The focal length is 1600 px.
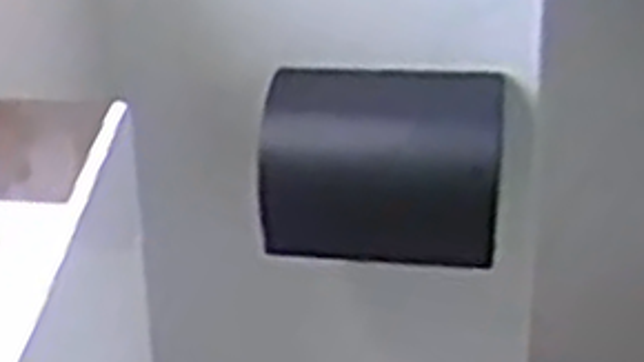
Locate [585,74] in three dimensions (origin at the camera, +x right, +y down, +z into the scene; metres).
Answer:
(0.269, -0.109, 1.686)

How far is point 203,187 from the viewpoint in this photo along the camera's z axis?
5.316 feet

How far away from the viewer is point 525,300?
6.101ft

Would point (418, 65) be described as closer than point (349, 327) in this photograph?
Yes

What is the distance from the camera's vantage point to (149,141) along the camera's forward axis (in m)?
1.551

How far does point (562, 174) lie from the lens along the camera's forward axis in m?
1.775

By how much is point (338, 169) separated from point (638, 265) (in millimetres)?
566

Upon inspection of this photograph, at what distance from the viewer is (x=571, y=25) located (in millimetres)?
1628

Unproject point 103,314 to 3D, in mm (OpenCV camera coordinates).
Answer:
(-213, 130, 1545)

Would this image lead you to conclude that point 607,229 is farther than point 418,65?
Yes

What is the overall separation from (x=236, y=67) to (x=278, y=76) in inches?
1.94

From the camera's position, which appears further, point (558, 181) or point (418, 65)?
point (558, 181)

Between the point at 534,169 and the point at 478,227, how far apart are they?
0.325 meters

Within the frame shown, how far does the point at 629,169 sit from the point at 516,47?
1.296 feet

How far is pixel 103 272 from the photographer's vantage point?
1.524 metres

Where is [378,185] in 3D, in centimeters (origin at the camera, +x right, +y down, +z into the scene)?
(5.1, 0.4, 145.5)

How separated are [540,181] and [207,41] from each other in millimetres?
464

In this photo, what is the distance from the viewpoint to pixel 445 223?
57.21 inches

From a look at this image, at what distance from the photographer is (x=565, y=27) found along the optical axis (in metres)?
1.627

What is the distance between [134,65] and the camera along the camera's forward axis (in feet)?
4.881

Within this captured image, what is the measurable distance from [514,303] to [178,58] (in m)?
0.572
